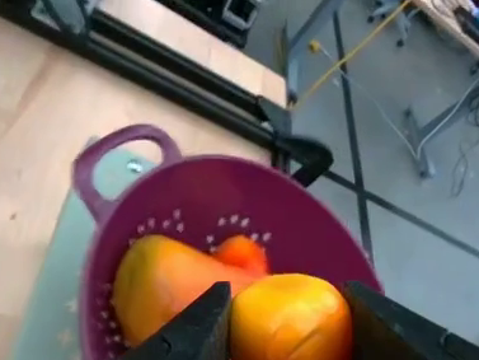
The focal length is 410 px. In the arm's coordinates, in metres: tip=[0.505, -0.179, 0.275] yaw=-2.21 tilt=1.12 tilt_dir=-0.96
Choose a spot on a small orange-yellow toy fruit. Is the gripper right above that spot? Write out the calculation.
Small orange-yellow toy fruit: at (291, 330)
Where the gripper would land: (285, 295)
Offset right in the picture ≈ -0.008 m
Offset up in the picture ≈ -0.016 m
Picture right, in the arm's axes = (cos(yaw), sin(yaw)) = (cos(-2.21), sin(-2.21)) = (-0.597, -0.803)
Picture up, in the arm's axes = (-sin(yaw), cos(yaw)) = (0.803, -0.597)
Move = offset right * picture right + offset up * picture up = -0.008 * (-0.597, -0.803) + (-0.016) * (0.803, -0.597) = (-0.008, 0.016) m
Goal = tip + move = (0.505, -0.179) + (-0.008, 0.016) = (0.497, -0.163) m
Length of the move = sqrt((-0.008)^2 + 0.016^2) = 0.018 m
Lined up (within 0.02 m)? 0.018 < 0.02, so yes
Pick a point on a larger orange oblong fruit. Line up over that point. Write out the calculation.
Larger orange oblong fruit: at (154, 289)
Where the gripper would land: (285, 295)
Offset right in the picture ≈ -0.014 m
Offset up in the picture ≈ 0.028 m
Picture right, in the arm's axes = (cos(yaw), sin(yaw)) = (cos(-2.21), sin(-2.21)) = (-0.597, -0.803)
Picture up, in the arm's axes = (-sin(yaw), cos(yaw)) = (0.803, -0.597)
Move = offset right * picture right + offset up * picture up = -0.014 * (-0.597, -0.803) + 0.028 * (0.803, -0.597) = (0.031, -0.005) m
Goal = tip + move = (0.505, -0.179) + (0.031, -0.005) = (0.536, -0.184) m
Length of the move = sqrt(0.031^2 + (-0.005)^2) = 0.031 m
Lined up already (within 0.02 m)? 0.031 >= 0.02, so no
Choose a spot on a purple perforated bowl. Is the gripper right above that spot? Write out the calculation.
Purple perforated bowl: at (338, 271)
Where the gripper would land: (285, 295)
Offset right in the picture ≈ 0.085 m
Offset up in the picture ≈ 0.065 m
Picture right, in the arm's axes = (cos(yaw), sin(yaw)) = (cos(-2.21), sin(-2.21)) = (-0.597, -0.803)
Picture up, in the arm's axes = (-sin(yaw), cos(yaw)) = (0.803, -0.597)
Move = offset right * picture right + offset up * picture up = 0.085 * (-0.597, -0.803) + 0.065 * (0.803, -0.597) = (0.001, -0.107) m
Goal = tip + move = (0.505, -0.179) + (0.001, -0.107) = (0.506, -0.286) m
Length of the move = sqrt(0.001^2 + (-0.107)^2) = 0.107 m
Lined up (within 0.02 m)? 0.107 >= 0.02, so no
